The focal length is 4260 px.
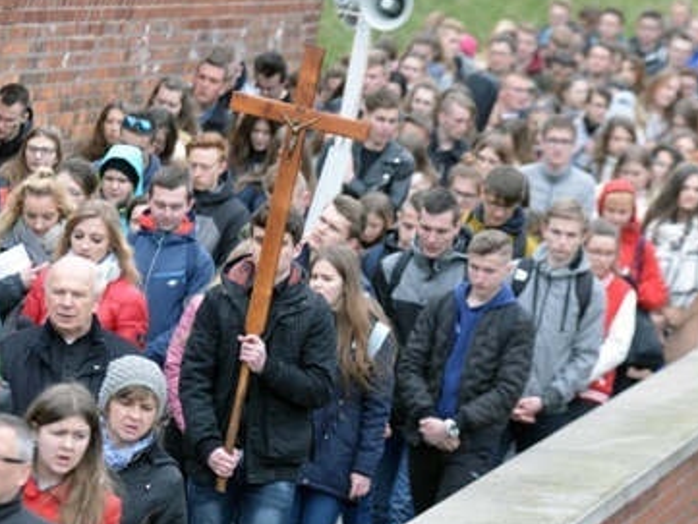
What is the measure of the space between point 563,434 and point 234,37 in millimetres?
9164

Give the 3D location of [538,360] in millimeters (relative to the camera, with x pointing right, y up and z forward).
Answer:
(861, -448, 19366)

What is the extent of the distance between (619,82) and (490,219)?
39.3 feet

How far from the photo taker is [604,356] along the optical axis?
20056mm

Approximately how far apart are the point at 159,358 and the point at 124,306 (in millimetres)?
1301

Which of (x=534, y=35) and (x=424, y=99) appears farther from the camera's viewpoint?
(x=534, y=35)

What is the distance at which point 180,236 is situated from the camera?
18.0 meters

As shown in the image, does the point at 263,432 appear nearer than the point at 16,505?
No

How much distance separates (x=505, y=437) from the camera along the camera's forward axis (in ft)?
64.6

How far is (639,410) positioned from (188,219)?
239 cm

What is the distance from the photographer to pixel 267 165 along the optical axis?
22.4m

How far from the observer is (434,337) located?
18124 mm

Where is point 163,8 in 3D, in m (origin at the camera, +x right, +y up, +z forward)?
(-1.09, 1.49, 25.12)

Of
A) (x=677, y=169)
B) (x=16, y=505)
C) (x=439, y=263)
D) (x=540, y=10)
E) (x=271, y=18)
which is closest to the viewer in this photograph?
(x=16, y=505)

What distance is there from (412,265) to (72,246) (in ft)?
9.80

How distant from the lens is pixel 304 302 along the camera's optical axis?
16.0 meters

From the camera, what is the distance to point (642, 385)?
20.6 m

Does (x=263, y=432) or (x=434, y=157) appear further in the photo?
(x=434, y=157)

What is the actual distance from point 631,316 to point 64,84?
4250 millimetres

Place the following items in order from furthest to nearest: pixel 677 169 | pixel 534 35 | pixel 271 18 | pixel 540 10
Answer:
pixel 540 10, pixel 534 35, pixel 271 18, pixel 677 169

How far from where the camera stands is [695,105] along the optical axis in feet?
101

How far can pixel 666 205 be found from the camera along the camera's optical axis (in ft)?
77.0

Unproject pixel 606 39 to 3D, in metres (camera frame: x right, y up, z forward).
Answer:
(2.32, 2.01, 38.48)
